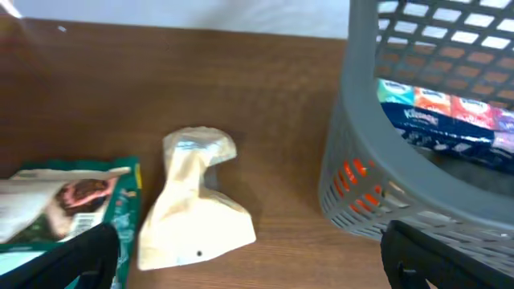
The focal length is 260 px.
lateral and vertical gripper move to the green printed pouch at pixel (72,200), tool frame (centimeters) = 22.6 left, 12.8 down
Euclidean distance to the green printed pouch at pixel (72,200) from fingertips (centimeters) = 31.7
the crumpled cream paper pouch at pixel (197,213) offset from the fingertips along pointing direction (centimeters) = 18.7
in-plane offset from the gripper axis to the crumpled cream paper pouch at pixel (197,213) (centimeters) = 7.6 left, 15.0 down
